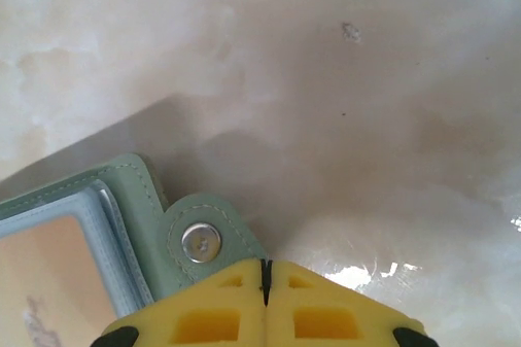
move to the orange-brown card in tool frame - Left by 6.6 cm, down by 1.6 cm, forward by 1.4 cm
